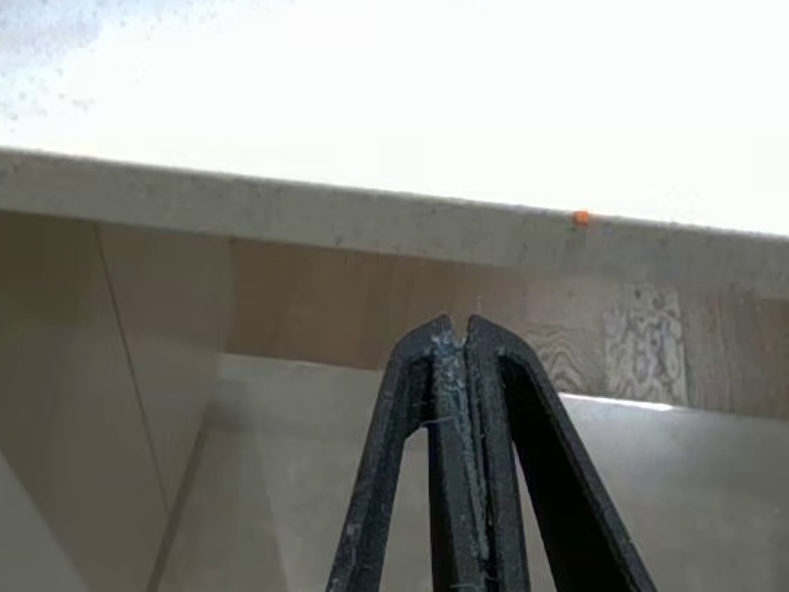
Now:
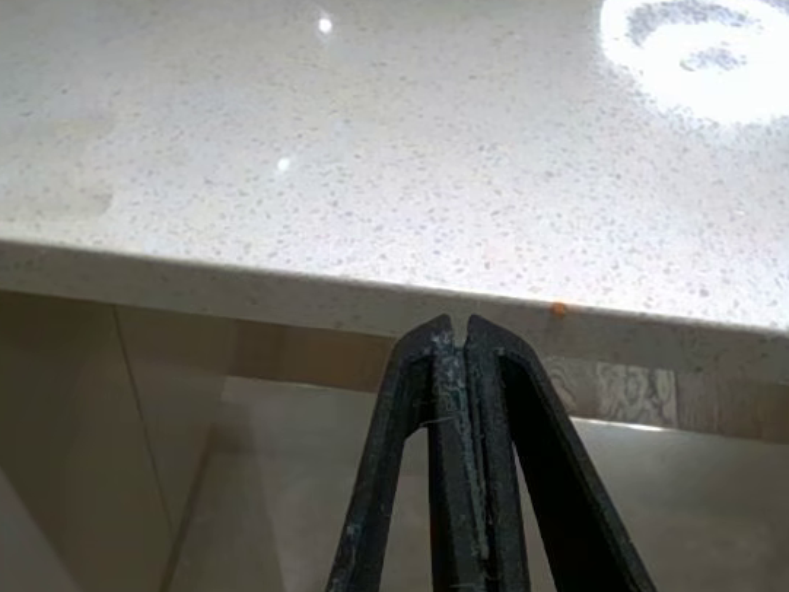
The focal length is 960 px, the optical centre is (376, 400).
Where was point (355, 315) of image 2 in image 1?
[358, 229]
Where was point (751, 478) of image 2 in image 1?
[764, 457]
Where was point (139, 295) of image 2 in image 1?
[123, 209]
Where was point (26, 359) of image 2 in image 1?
[9, 305]
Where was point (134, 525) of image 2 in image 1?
[128, 497]
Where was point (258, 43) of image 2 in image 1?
out of view
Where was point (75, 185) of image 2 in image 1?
[54, 93]
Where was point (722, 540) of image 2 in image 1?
[735, 519]
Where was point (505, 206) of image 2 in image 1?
[521, 115]
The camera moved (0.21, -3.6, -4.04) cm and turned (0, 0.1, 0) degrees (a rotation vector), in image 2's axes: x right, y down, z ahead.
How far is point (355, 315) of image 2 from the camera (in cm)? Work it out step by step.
In image 1: (358, 229)
Lens distortion: small
With the camera's turn undone = (358, 229) rotated by (0, -0.1, 0) degrees = (356, 229)
Disparity in y = 229 - 315 = -86 px
Pixels from centre = 229 - 400 = -171 px
Depth = (focal length * move down - pixels from centre * move ahead) / disparity = (960 * (-3.6) - (-171) * (-4.04)) / (-86) = (-3456 - 690.84) / (-86) = -4146.84 / (-86) = 48.2 cm
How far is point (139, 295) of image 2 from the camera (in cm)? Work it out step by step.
In image 1: (123, 209)
Lens distortion: small
With the camera's turn undone = (123, 209) rotated by (0, -0.1, 0) degrees = (121, 209)
Disparity in y = 209 - 295 = -86 px
Pixels from centre = 209 - 400 = -191 px
Depth = (focal length * move down - pixels from centre * move ahead) / disparity = (960 * (-3.6) - (-191) * (-4.04)) / (-86) = (-3456 - 771.64) / (-86) = -4227.64 / (-86) = 49.2 cm
